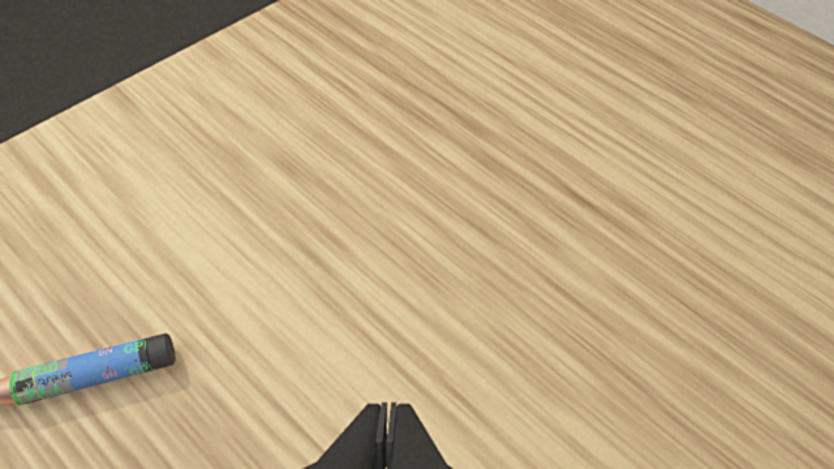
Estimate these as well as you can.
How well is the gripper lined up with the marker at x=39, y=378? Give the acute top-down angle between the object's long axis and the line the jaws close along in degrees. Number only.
19
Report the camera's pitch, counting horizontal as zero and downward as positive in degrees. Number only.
56
